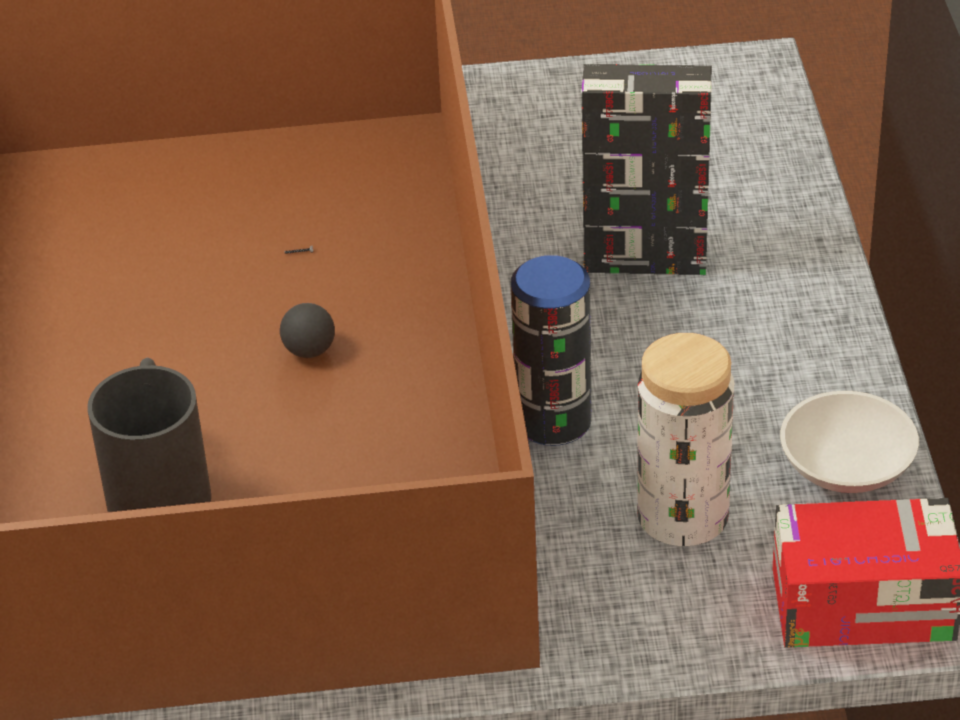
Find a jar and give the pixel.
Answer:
[684,439]

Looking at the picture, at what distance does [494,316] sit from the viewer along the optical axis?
1.571 metres

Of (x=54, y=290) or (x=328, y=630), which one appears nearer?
(x=328, y=630)

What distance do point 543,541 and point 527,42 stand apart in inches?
76.80

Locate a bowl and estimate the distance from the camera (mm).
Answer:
[849, 441], 1696 mm

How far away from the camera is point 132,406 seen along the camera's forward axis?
166.3 centimetres

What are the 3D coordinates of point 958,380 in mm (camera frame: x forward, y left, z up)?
(1946, -377, -16)

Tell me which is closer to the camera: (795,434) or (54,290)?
(795,434)

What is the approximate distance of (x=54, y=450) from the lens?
172.1 cm

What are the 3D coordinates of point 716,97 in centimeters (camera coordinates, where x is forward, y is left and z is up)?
(200.5, -19.2, 21.3)

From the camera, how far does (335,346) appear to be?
179.1cm

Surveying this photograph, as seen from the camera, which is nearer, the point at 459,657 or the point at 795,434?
the point at 459,657

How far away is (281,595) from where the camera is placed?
4.893ft

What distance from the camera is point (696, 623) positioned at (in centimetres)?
158.3

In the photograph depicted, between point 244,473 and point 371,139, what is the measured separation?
385mm

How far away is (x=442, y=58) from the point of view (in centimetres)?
189.8

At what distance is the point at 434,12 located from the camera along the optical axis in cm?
193.4

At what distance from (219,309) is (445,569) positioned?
0.411 meters

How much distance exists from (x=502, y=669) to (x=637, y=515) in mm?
163
